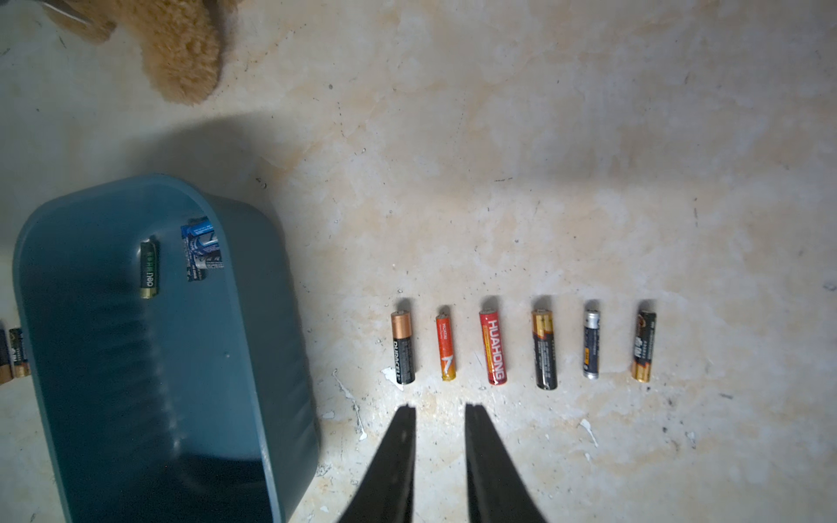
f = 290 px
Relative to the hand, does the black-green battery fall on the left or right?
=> left
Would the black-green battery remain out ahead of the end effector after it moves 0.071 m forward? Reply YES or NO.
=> YES
